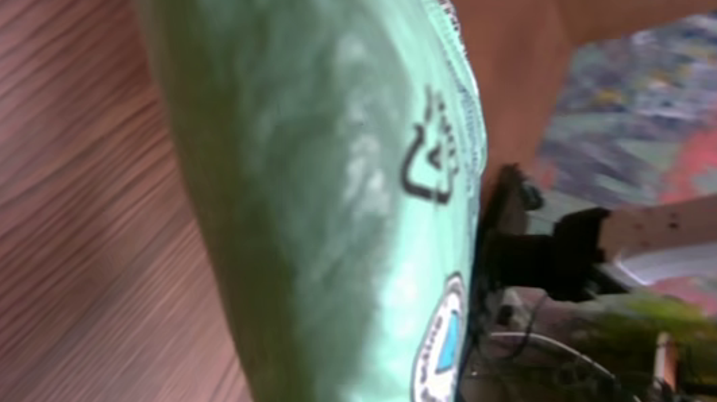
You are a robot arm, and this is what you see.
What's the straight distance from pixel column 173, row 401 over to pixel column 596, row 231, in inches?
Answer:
Roughly 14.9 inches.
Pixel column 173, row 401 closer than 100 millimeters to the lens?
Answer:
no
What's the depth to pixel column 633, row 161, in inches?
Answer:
I'd say 38.3 inches.
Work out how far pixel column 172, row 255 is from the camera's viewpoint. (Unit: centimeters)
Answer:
Pixel column 172, row 255 sits about 28.8 centimeters away.
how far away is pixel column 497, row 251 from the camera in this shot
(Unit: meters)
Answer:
The camera is 0.507 meters from pixel column 497, row 251.
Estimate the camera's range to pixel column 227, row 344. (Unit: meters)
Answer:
It's about 0.312 meters away.
